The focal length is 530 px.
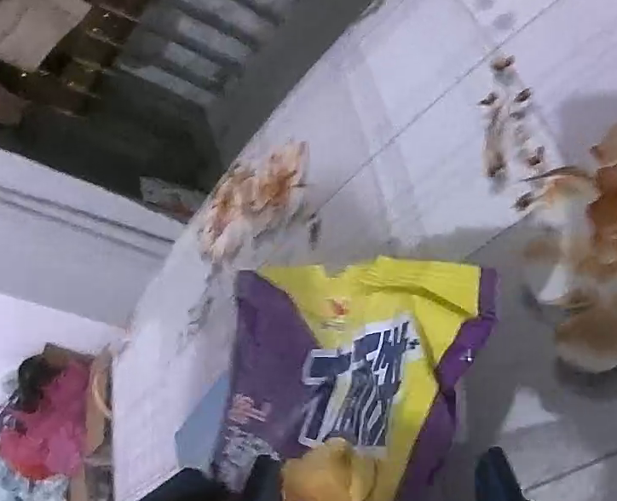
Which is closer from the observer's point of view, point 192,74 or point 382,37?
point 382,37

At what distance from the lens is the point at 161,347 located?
0.494 meters

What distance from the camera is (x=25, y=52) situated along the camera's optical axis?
5.016ft

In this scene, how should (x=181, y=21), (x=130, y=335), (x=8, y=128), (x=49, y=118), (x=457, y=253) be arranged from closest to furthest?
(x=457, y=253) < (x=130, y=335) < (x=8, y=128) < (x=49, y=118) < (x=181, y=21)

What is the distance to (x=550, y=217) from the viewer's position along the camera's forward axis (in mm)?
186

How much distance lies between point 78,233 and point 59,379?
409mm

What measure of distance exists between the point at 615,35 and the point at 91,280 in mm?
1386

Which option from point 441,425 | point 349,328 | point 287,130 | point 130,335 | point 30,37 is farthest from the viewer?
point 30,37

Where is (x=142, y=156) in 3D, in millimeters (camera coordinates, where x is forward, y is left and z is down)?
(2095, 689, -405)

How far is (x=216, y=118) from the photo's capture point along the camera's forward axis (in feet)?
8.006

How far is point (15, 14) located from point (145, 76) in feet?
3.147

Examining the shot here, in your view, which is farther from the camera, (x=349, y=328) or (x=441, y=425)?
(x=349, y=328)

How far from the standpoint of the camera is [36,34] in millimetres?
1504

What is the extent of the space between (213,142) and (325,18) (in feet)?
2.561

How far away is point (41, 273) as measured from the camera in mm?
1270

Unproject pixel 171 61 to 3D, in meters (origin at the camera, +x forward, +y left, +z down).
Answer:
(2.343, 0.659, -0.911)

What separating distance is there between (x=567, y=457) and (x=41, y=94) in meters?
2.227

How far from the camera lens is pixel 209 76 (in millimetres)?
2429

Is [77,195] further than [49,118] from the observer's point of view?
No

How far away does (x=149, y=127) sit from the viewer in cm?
253.6

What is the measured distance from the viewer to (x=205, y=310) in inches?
16.81

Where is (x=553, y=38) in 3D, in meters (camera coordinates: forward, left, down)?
(0.215, -0.110, -0.105)

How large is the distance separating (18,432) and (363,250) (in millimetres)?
1290
